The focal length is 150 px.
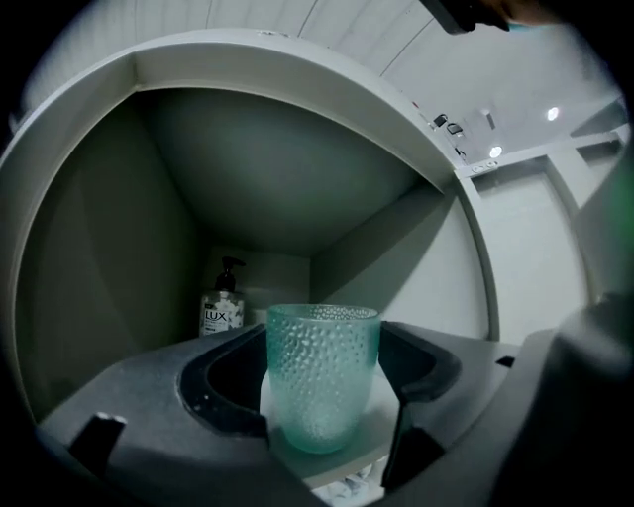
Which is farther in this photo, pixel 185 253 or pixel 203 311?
pixel 185 253

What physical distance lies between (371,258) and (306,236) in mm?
137

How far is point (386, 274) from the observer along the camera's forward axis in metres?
0.19

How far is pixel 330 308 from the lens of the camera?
0.334 ft

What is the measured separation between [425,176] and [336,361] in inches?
5.86

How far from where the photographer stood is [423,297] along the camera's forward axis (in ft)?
0.44

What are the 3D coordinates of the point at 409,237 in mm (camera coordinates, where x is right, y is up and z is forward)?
(107, 18, 161)

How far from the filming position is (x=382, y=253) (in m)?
0.20

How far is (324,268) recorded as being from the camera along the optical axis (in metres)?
0.36

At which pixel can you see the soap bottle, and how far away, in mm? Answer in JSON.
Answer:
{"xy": [222, 307], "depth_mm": 187}

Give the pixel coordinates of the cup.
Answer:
[323, 391]

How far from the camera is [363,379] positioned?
6.4 cm

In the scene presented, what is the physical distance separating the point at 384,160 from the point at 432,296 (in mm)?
144

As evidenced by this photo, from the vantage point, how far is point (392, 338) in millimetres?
65

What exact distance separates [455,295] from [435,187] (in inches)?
4.46

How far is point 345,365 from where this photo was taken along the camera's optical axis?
0.06 metres

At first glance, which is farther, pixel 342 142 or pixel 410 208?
pixel 410 208

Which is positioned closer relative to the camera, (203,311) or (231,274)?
(203,311)

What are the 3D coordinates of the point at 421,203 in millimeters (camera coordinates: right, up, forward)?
(118, 57, 148)
